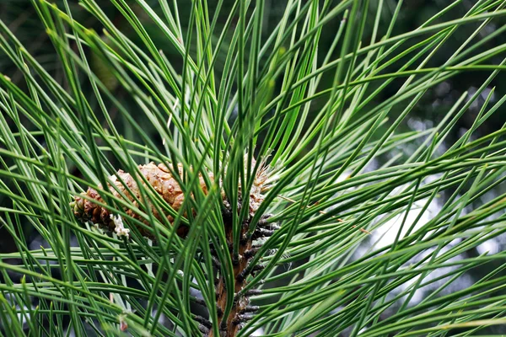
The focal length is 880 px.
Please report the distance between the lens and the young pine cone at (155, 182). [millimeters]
426 millimetres.
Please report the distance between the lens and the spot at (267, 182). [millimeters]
447 millimetres.
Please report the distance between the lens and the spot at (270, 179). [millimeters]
449 millimetres.
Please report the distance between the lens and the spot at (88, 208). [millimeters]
419 millimetres.
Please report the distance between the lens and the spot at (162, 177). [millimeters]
427 millimetres.
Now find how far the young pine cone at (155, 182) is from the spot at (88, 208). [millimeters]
34 millimetres.
